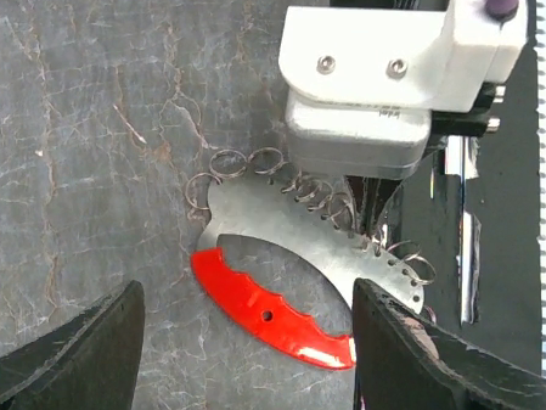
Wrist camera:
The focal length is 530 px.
Say which is nearer to the lens: point 384,357 or point 234,189.
Answer: That would be point 384,357.
If I'm looking through this camera, how far away is point 265,281? (in cm)
Answer: 32.7 cm from the camera.
Depth to point 50,217, please. (in cm)
Answer: 32.0 cm.
How far is point 106,110 beyond point 85,355 as seen from the camera? (in cm)
Answer: Estimated 24.6 cm.
Say how far point 384,357 is from point 454,305. (in cm)
Answer: The distance is about 24.3 cm.
quick q: point 454,305 under 77 cm from the cam? Return a boolean.
Answer: True
